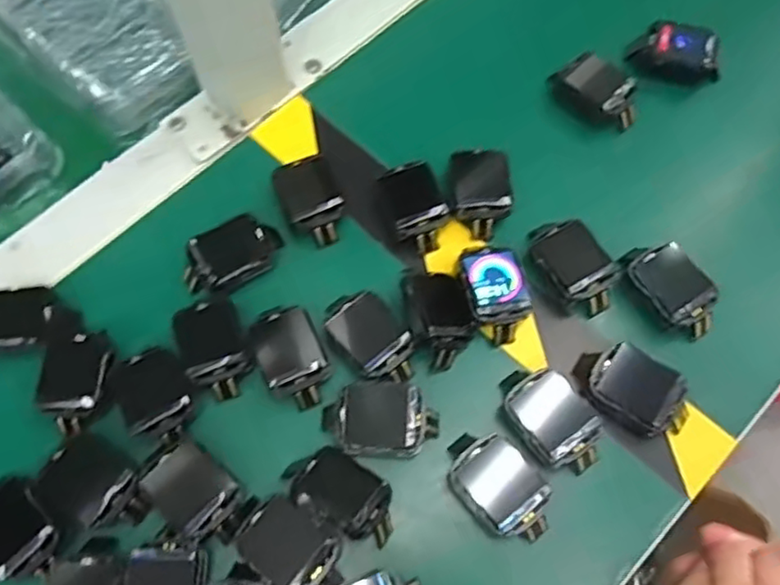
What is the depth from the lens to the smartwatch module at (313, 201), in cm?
34.4
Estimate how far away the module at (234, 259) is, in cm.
32.7
